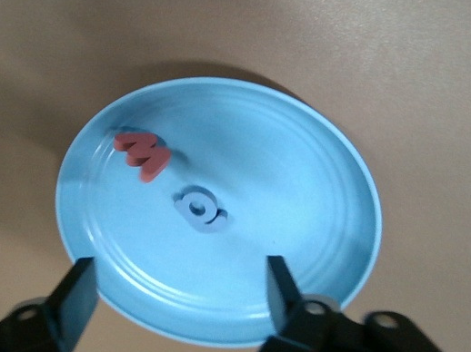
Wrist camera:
Question: Going by the picture, should the red letter at 142,154 be shifted left or right to make it more off-centre?
A) left B) right
Answer: A)

Question: A puck slides from the red letter at 142,154 horizontally toward the left border of the image. Will it go over the image's central vertical line?
A) yes B) no
Answer: B)

Question: Trimming the image from the top edge downward, which of the blue letter at 200,211 or the red letter at 142,154 stays visible longer?
A) the blue letter B) the red letter
Answer: A)

